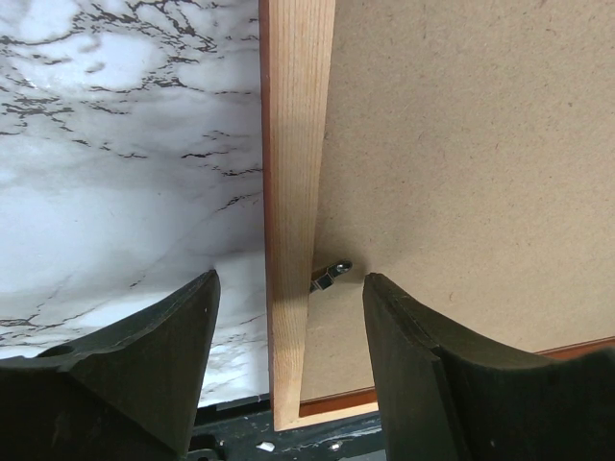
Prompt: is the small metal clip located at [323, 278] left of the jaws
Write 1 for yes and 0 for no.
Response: 0

